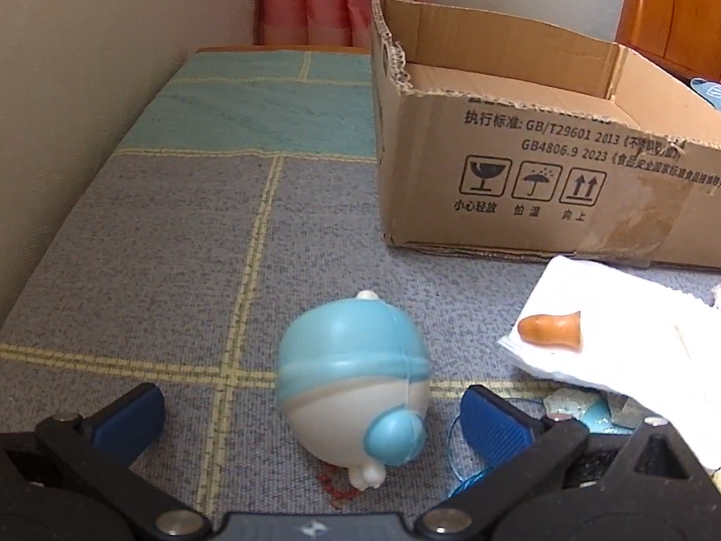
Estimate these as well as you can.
Edge to edge, the blue-and-cream squishy toy spans 0.044 m.
Looking at the cardboard box and the blue-and-cream squishy toy, what sits nearer the lens is the blue-and-cream squishy toy.
